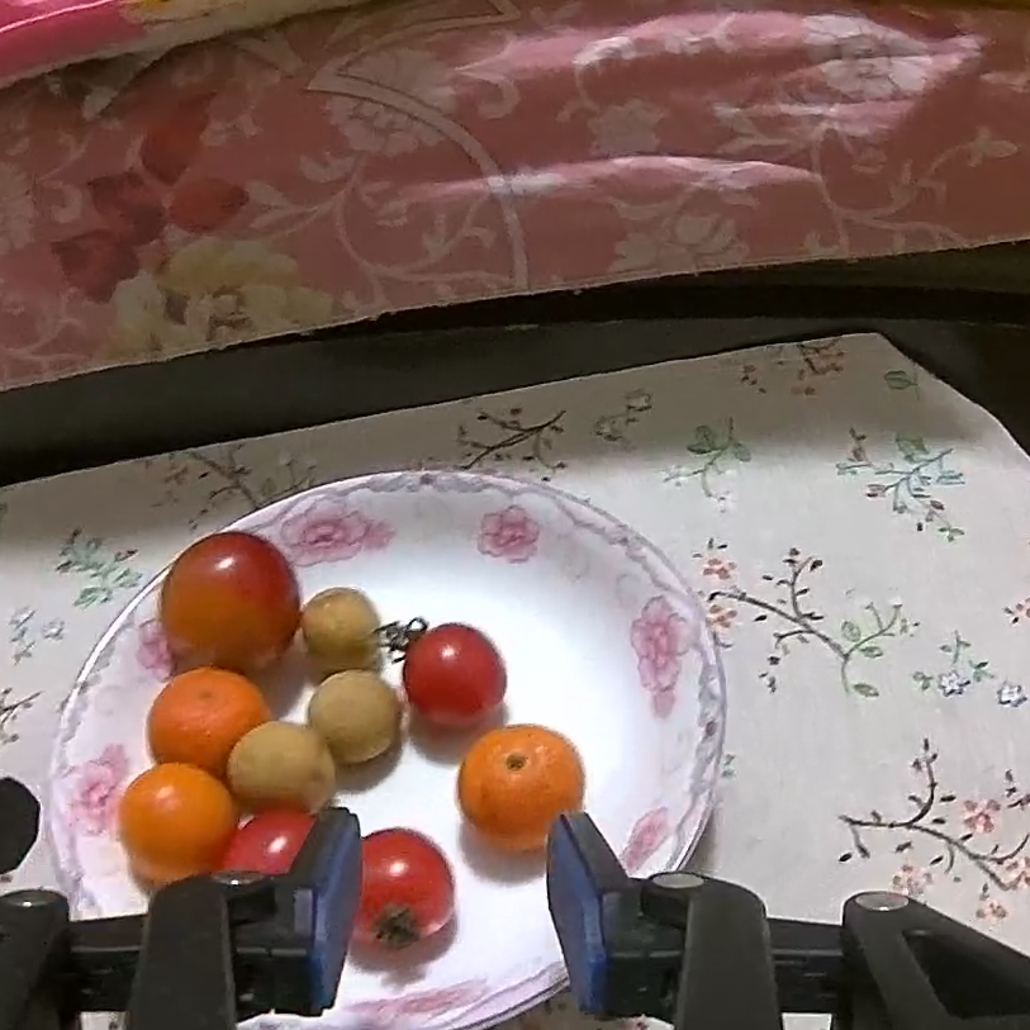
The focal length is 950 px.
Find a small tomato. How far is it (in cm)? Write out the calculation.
Pixel: (404, 884)
Endpoints: (402, 951), (413, 830)
Size in pixels = √((413 − 402)² + (951 − 830)²) = 121 px
Real size ≈ 2.9 cm
Distance from the camera = focal length × real size ÷ size in pixels = 950 × 2.9 ÷ 121 = 22.8 cm
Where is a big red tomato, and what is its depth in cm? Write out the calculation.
Pixel: (229, 602)
Endpoints: (158, 596), (299, 607)
Size in pixels = √((299 − 158)² + (607 − 596)²) = 141 px
Real size ≈ 4.3 cm
Distance from the camera = focal length × real size ÷ size in pixels = 950 × 4.3 ÷ 141 = 29.0 cm
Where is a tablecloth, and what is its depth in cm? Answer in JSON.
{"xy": [884, 622], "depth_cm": 27.4}
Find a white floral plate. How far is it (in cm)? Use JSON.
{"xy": [648, 574], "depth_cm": 26.4}
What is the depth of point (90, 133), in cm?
30.4
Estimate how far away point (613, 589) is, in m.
0.273
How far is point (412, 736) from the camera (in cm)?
27.1
